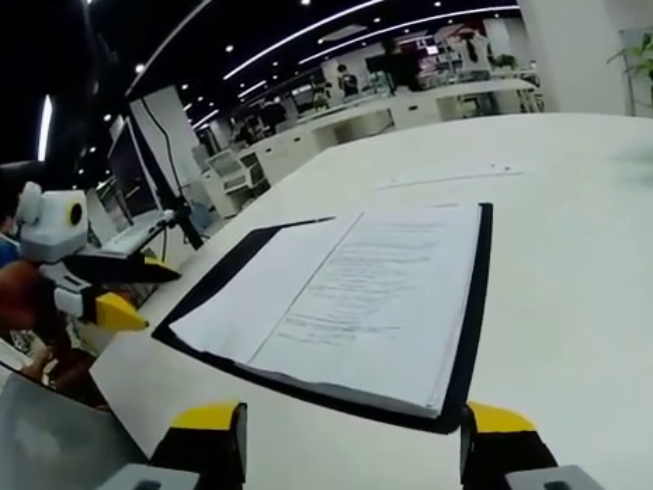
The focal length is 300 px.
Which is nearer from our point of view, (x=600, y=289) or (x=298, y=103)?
(x=600, y=289)

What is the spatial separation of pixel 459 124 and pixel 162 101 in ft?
16.241

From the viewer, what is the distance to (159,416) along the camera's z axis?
10.14 inches

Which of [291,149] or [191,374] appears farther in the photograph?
[291,149]

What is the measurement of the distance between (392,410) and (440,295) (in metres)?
0.112

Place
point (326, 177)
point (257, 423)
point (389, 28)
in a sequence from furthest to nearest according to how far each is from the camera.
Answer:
point (389, 28) → point (326, 177) → point (257, 423)

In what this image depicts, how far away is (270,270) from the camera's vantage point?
0.438 meters

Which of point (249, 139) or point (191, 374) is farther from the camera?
point (249, 139)

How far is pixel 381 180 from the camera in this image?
2.008 feet

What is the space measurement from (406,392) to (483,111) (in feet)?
15.882

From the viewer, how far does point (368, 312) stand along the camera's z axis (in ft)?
0.875

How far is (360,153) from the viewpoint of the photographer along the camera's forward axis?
0.915m

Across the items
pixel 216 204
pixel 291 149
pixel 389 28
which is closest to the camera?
pixel 291 149

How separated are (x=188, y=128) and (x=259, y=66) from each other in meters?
1.999

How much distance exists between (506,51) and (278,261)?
7008 millimetres

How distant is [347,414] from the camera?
0.633 ft

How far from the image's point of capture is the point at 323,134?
281.2 centimetres

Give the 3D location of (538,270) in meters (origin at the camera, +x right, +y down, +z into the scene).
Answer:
(0.203, 0.019, 0.233)

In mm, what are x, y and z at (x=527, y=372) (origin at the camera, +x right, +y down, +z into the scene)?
(140, 86, 159)

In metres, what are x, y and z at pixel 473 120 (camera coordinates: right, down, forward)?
(0.494, -0.447, 0.872)

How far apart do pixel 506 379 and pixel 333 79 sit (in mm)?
5968

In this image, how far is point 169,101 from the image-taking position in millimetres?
4150

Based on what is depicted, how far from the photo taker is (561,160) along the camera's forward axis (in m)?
0.411
